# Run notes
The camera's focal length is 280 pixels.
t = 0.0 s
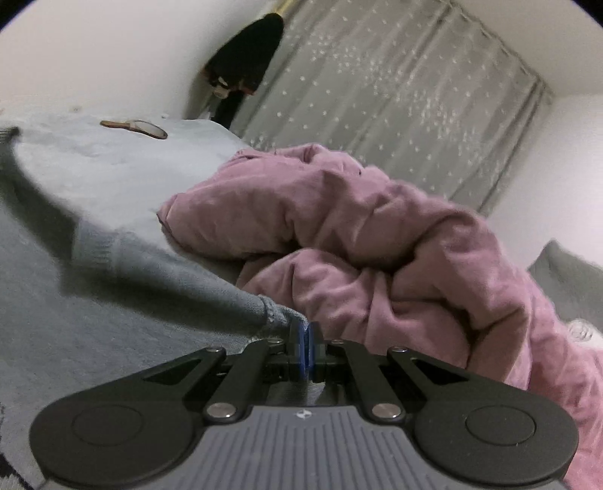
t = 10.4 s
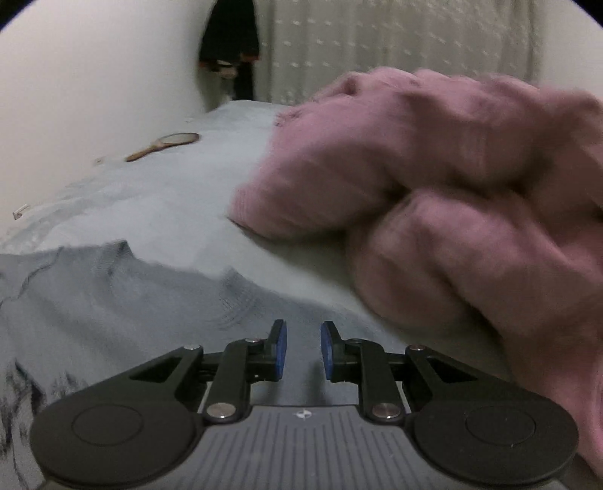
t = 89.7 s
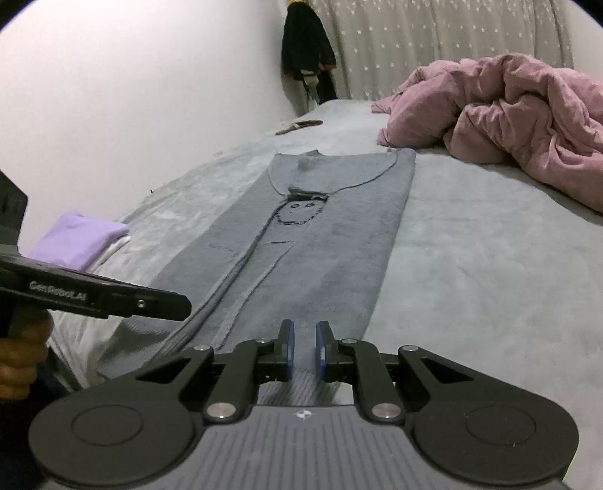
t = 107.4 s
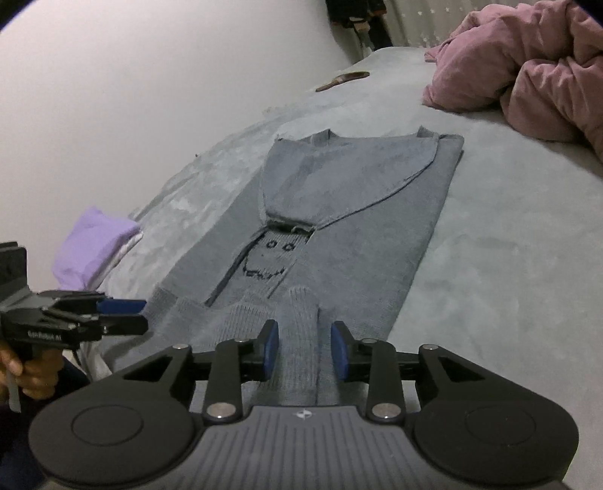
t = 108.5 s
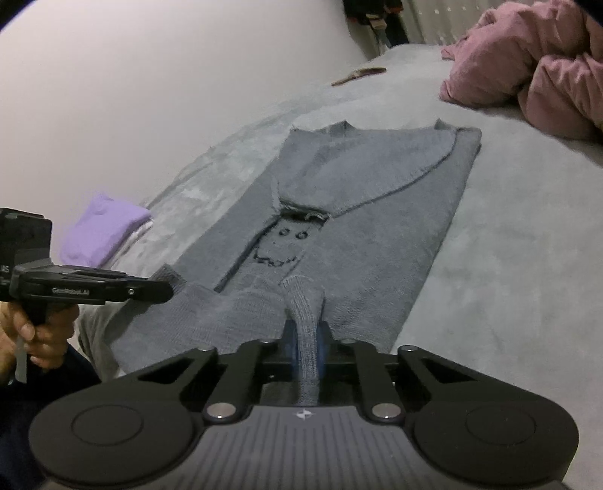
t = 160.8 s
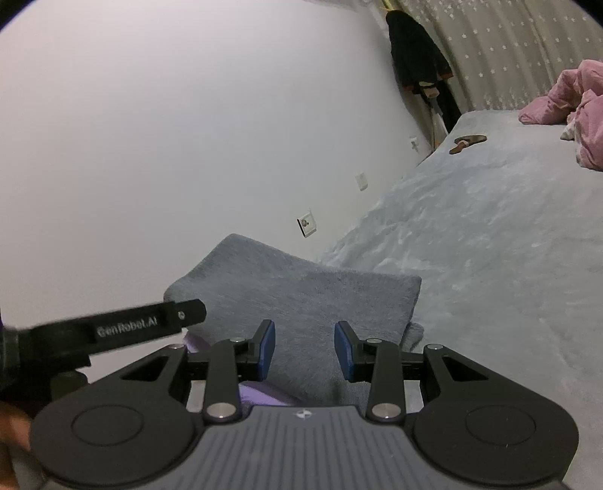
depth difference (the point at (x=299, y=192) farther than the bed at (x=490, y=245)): 38.6 inches
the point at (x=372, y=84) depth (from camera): 68.0 inches
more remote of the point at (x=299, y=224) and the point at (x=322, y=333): The point at (x=299, y=224)
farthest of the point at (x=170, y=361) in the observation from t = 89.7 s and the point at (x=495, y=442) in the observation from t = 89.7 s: The point at (x=170, y=361) in the observation from t = 89.7 s
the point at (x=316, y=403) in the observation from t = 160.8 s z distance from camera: 7.5 inches
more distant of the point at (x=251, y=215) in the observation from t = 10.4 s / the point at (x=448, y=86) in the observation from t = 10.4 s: The point at (x=251, y=215) in the observation from t = 10.4 s
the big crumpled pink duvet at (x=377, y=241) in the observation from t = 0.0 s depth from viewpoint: 9.5 inches
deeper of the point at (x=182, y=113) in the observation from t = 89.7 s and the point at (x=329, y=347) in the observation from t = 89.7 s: The point at (x=182, y=113) in the observation from t = 89.7 s
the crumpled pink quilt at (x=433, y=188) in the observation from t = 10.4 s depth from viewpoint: 7.7 inches
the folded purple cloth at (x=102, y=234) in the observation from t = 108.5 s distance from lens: 15.1 inches
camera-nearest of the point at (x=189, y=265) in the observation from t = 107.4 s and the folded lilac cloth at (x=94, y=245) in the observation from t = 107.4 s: The point at (x=189, y=265) in the observation from t = 107.4 s
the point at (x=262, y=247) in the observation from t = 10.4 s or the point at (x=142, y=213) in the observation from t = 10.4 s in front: The point at (x=262, y=247) in the observation from t = 10.4 s
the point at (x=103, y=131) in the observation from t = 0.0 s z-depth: 20.3 inches
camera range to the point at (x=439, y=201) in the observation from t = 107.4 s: 9.5 inches
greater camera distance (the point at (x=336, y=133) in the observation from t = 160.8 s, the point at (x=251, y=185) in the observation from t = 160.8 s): The point at (x=336, y=133) in the observation from t = 160.8 s
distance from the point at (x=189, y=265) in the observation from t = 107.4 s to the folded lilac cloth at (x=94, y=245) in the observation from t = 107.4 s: 9.8 inches
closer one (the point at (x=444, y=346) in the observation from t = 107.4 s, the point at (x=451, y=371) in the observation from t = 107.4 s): The point at (x=451, y=371) in the observation from t = 107.4 s
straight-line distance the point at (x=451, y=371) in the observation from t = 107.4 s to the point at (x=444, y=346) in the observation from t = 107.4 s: 3.6 inches
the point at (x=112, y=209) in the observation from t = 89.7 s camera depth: 42.3 inches
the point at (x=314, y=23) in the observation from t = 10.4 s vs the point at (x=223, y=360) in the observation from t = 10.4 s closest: The point at (x=223, y=360) in the observation from t = 10.4 s
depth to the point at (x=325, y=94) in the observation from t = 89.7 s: 88.5 inches
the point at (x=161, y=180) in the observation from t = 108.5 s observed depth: 45.4 inches
